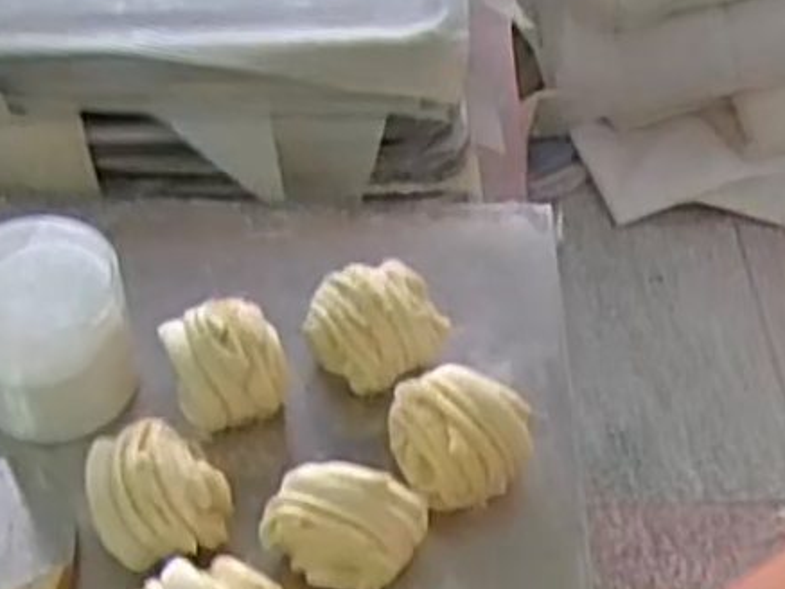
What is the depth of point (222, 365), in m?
0.65
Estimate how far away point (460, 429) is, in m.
0.62
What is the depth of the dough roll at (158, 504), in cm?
61.5
